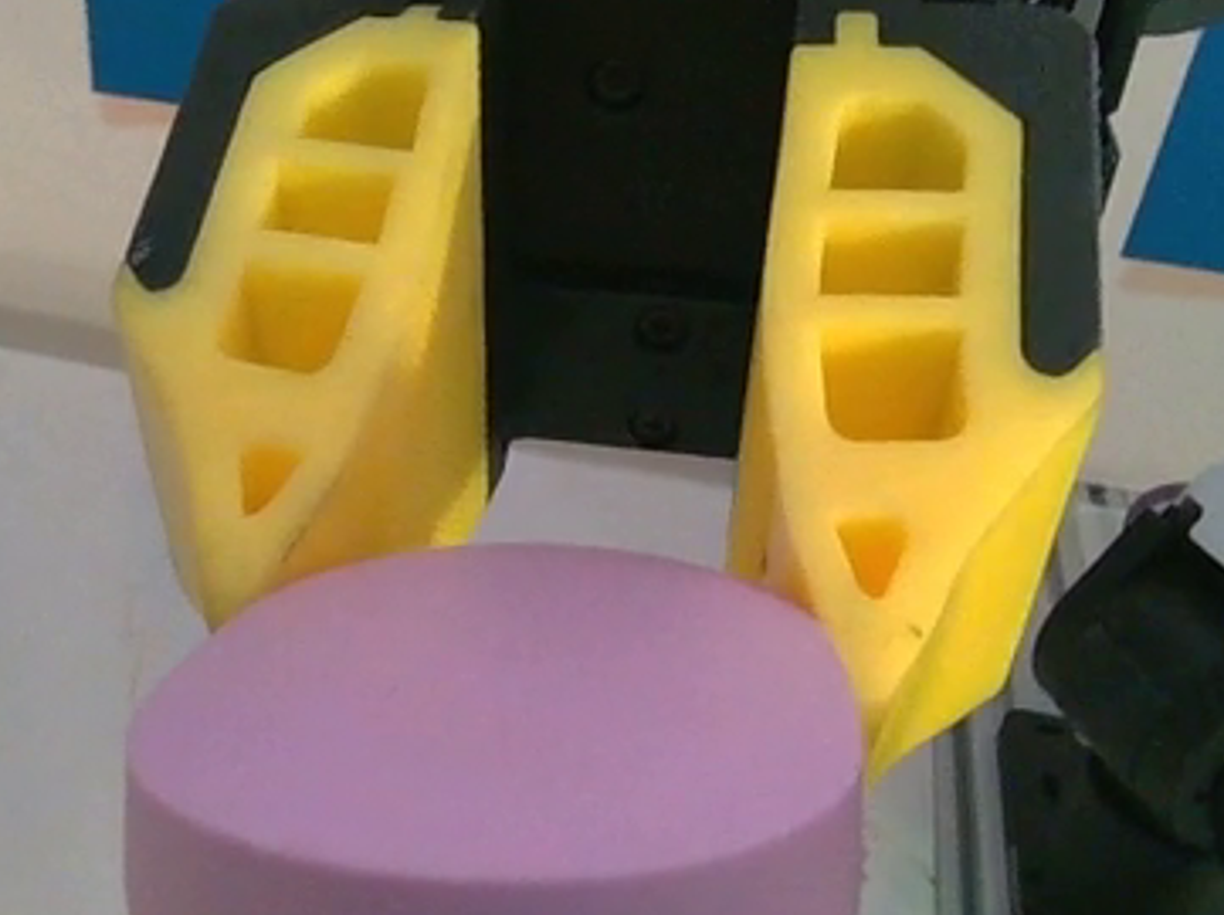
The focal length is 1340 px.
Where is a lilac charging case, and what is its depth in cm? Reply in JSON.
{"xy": [493, 818], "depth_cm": 6.4}
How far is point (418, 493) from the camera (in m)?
0.112
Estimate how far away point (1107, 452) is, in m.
0.698
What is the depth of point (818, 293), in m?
0.110
